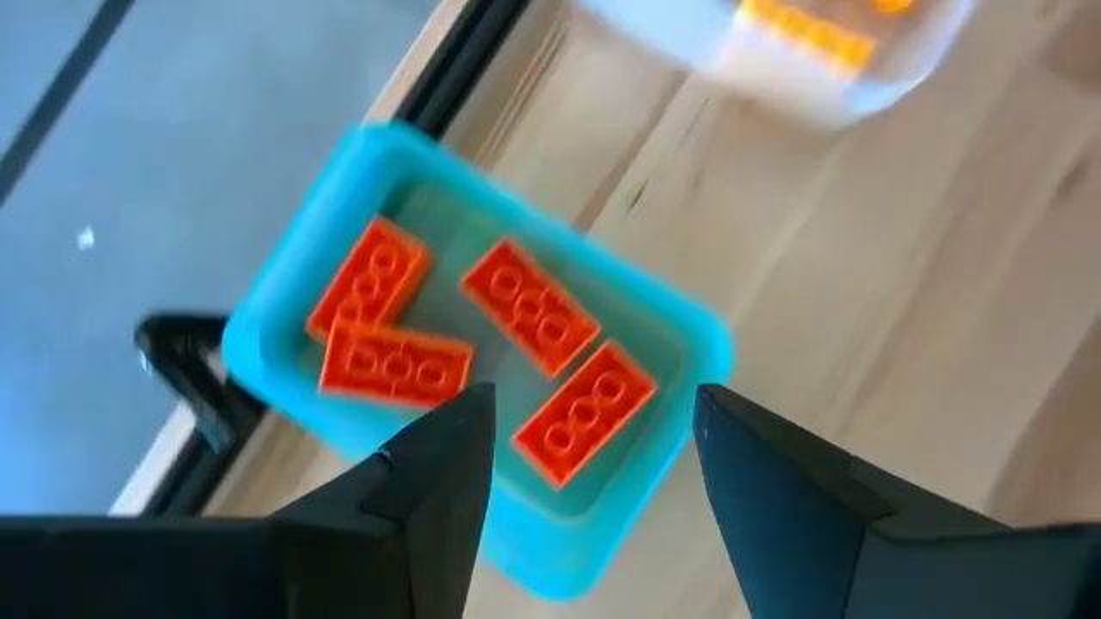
Question: Measure the width of the red-orange block near 606,392 from the image. A rough figure will do. Spell it out.
Answer: three centimetres

Question: How far off is the orange block near 384,269 from whoever took this picture? A rough figure will do. Spell it out.
Answer: twenty-eight centimetres

Question: What is the real-world size of the red-orange block near 606,392 at its longest? A rough figure will do. Spell it out.
Answer: six centimetres

